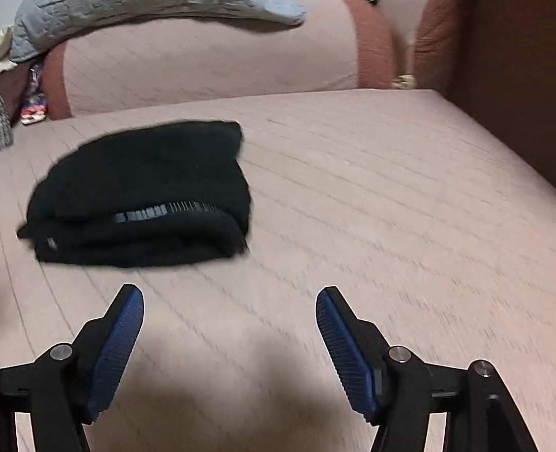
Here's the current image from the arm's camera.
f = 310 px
- Please compare the spot at (400, 242) and the spot at (414, 313) and say which is nearer to the camera. Tell me briefly.
- The spot at (414, 313), it seems.
- From where this photo was taken, how far away is the spot at (432, 378) (millimetres)? A rough figure will do. Tell me briefly.
- 74 millimeters or so.
- nearer the camera? the spot at (198, 22) or the spot at (232, 133)
Answer in a sentence.
- The spot at (232, 133) sits closer.
- please estimate depth for the spot at (83, 314)
[millimetres] A rough figure will do. Tell me briefly.
- About 185 millimeters.
- How far from the camera would you say the spot at (229, 368) is (millimetres)? A rough figure will do. Answer in a sentence.
- That's 165 millimeters.
- How far is the spot at (198, 22) away from the spot at (414, 313) (millimetres)? A rough figure will do. Tell me briefly.
- Somewhere around 605 millimeters.
- I'd like to know the distance between the spot at (229, 368) and the spot at (400, 242). [millimetres] A rough figure will do. Tell me briefly.
- approx 162 millimeters
